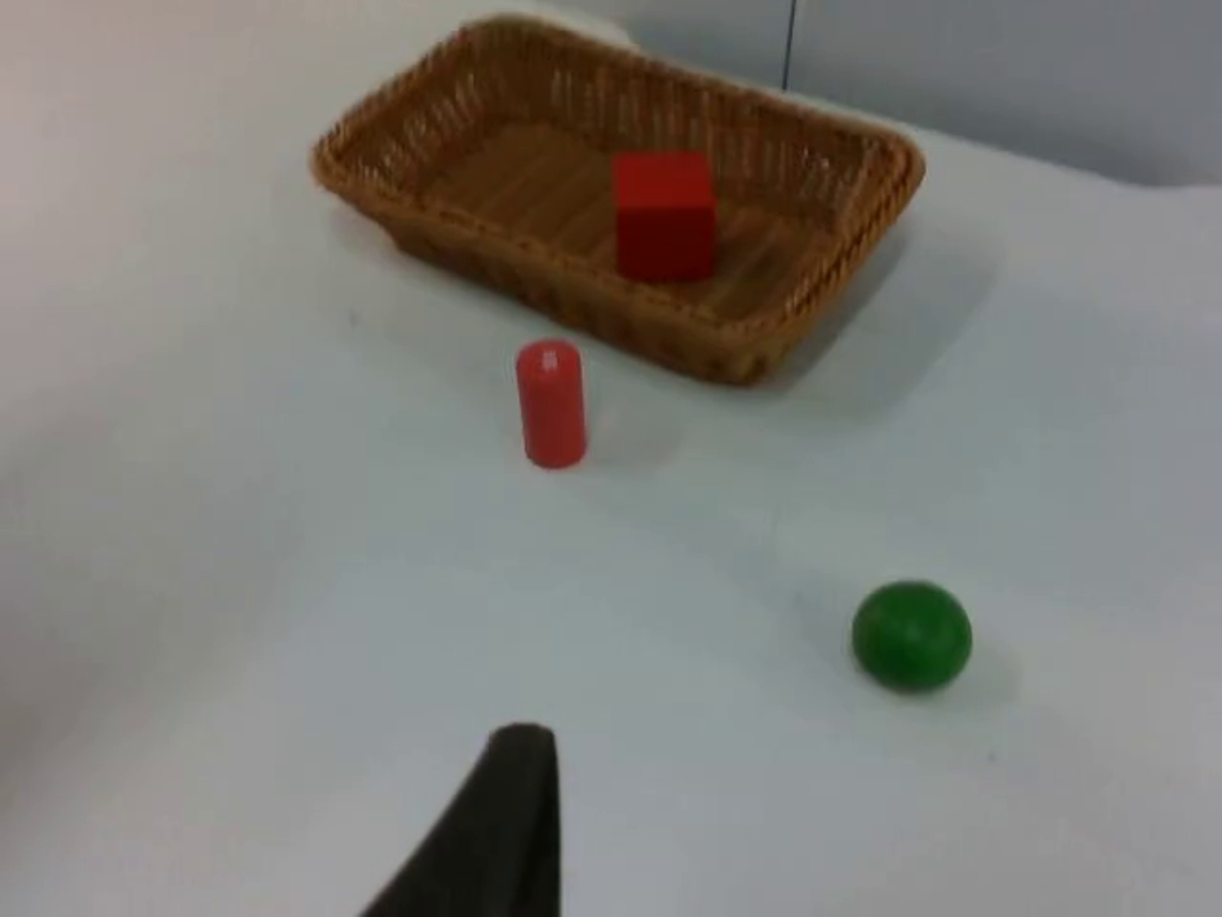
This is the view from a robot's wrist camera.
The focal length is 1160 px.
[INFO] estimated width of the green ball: 1.7 inches
